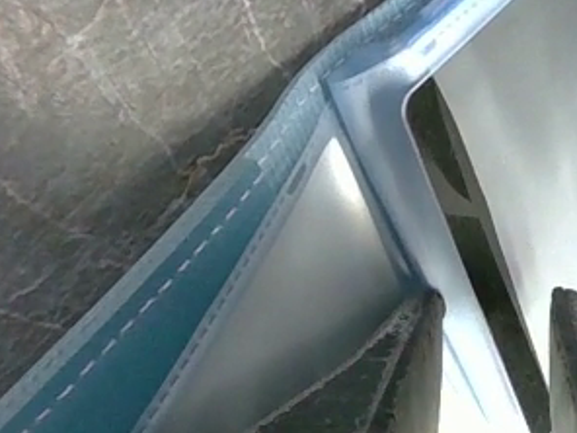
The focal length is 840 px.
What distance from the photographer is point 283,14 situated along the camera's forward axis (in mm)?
119

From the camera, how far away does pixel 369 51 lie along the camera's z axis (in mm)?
124

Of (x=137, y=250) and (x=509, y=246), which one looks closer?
(x=137, y=250)

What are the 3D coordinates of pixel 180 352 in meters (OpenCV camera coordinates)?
(-0.014, 0.018, 0.121)

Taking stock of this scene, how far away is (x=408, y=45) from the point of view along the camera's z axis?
0.122m

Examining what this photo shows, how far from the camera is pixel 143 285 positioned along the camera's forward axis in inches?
4.61

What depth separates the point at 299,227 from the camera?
0.128 metres

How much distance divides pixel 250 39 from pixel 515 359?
0.080m

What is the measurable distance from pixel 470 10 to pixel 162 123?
50 mm

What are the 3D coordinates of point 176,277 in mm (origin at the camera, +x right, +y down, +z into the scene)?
(-14, 8, 117)

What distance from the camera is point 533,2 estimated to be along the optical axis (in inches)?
5.41

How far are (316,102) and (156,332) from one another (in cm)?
3.8

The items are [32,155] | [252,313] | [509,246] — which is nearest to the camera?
[32,155]

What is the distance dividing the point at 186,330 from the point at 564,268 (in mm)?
80

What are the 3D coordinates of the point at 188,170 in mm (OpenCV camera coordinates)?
(-12, -6, 117)

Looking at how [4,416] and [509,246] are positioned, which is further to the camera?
[509,246]

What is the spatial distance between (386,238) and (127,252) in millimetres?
43

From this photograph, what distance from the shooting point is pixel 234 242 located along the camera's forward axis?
0.399ft

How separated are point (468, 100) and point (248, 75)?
0.036 m

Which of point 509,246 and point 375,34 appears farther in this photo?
point 509,246

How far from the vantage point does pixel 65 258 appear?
111 mm

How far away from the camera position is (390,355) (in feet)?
0.358

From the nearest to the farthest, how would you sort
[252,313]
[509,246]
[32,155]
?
[32,155] < [252,313] < [509,246]
